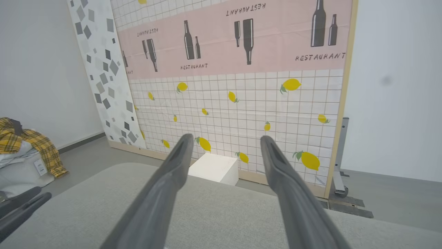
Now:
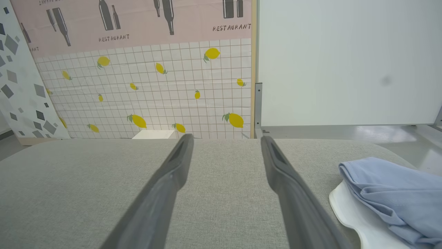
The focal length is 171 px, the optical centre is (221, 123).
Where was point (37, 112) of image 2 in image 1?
[125, 123]
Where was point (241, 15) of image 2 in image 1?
[333, 43]
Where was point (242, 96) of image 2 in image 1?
[322, 134]
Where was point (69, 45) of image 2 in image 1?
[156, 70]
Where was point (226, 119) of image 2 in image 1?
[298, 158]
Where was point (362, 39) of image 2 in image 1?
out of view
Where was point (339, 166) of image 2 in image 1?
out of view
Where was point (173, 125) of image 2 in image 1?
[237, 153]
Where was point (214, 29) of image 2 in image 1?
[298, 58]
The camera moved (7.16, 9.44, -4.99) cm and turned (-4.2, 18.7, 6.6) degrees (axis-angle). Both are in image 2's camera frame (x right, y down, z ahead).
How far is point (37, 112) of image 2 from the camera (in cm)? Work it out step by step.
Match in image 1: (125, 123)
Lens distortion: too large to triangulate
Depth ≈ 110.8 cm
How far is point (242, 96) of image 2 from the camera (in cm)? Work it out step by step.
Match in image 1: (322, 134)
Lens distortion: small
With the camera's turn undone = (322, 134) rotated by (4.2, -18.7, -6.6) degrees = (257, 114)
Disparity in y = 114 - 96 = 18 px
Pixels from centre = 114 - 123 = -9 px
Depth = (focal length · move down - pixels from centre · move ahead) / disparity = (171 · 9.44 - (-9) · (-4.99)) / 18 = (1614.24 - 44.91) / 18 = 1569.33 / 18 = 87.2 cm
